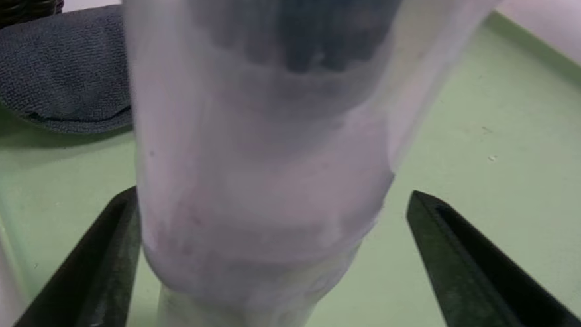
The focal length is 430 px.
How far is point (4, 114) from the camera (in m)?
0.220
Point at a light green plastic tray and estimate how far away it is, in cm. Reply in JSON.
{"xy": [538, 153], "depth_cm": 25.7}
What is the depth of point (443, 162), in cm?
24.2
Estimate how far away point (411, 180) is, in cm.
23.0
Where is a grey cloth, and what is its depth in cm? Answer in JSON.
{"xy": [55, 67], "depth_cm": 18.6}
